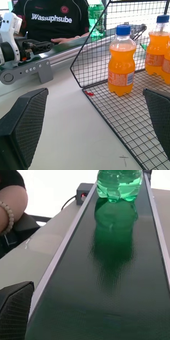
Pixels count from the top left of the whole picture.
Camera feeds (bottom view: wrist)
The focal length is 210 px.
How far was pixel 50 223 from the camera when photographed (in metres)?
0.415

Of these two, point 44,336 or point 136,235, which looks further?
point 136,235

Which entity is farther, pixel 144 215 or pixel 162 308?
pixel 144 215

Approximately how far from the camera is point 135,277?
0.476 feet

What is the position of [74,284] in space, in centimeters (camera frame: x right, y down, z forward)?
(-0.7, 1.9, 13.8)

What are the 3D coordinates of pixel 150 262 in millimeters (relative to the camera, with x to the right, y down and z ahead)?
(49, 6, 161)

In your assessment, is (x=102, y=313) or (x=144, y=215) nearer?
(x=102, y=313)

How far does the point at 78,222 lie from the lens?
227 millimetres

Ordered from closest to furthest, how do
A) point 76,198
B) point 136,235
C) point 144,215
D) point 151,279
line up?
point 151,279 → point 136,235 → point 144,215 → point 76,198

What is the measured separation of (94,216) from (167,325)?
0.528ft

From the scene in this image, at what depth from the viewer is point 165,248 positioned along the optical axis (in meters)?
0.181

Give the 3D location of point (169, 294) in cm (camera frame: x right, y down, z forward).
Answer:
(5.2, 2.4, 13.0)

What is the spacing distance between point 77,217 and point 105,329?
0.157 metres

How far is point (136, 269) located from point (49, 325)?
7.5 cm

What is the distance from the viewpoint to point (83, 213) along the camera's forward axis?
0.823 ft

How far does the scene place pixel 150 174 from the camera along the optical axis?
48.6 cm

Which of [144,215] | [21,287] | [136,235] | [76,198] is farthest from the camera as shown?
[76,198]

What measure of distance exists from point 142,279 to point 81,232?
85 millimetres

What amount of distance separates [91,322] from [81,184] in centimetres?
43.3

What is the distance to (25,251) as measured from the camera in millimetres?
327

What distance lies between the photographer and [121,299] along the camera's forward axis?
12.5cm

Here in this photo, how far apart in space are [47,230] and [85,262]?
9.59 inches

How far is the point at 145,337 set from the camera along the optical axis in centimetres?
10.2
